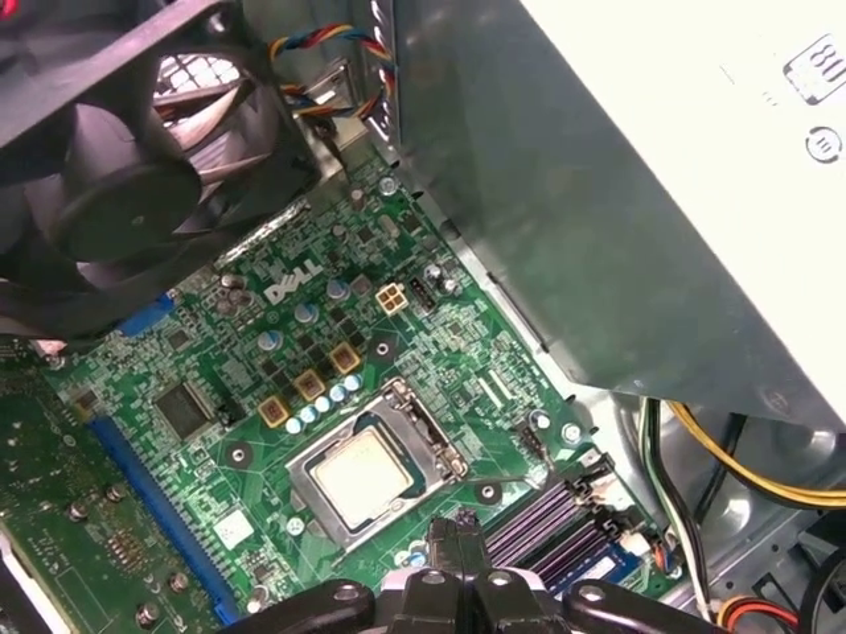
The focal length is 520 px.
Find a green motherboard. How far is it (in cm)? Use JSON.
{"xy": [333, 392], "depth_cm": 21.6}
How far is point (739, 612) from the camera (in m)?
0.198
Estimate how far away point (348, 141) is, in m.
0.202
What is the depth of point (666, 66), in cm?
8.8
